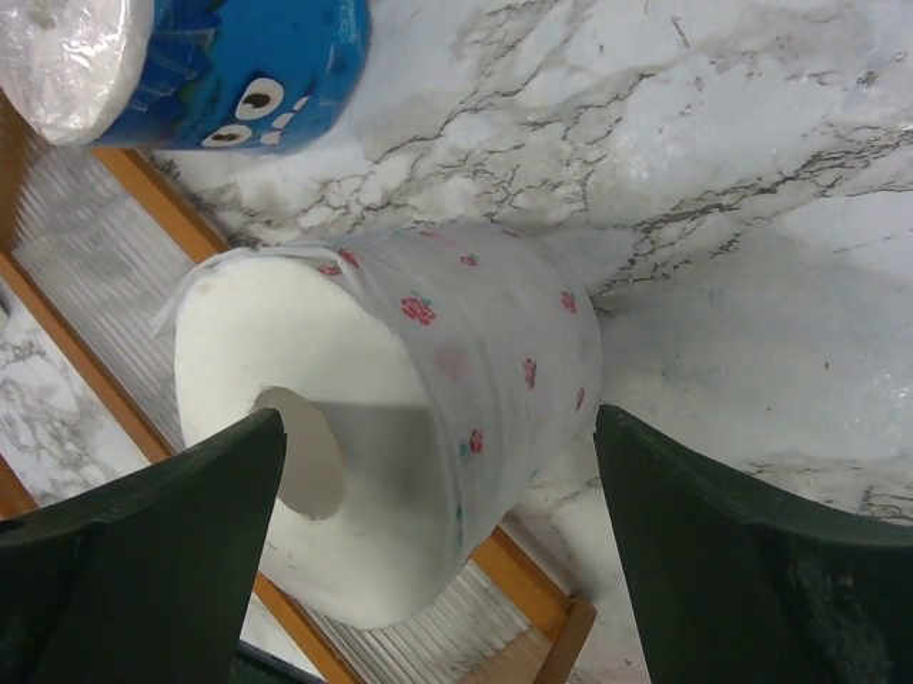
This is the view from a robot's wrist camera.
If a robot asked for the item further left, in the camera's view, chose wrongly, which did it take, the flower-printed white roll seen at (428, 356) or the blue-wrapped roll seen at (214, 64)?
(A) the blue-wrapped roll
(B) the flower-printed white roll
B

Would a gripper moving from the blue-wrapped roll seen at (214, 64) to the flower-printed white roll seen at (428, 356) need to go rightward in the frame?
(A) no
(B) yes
B

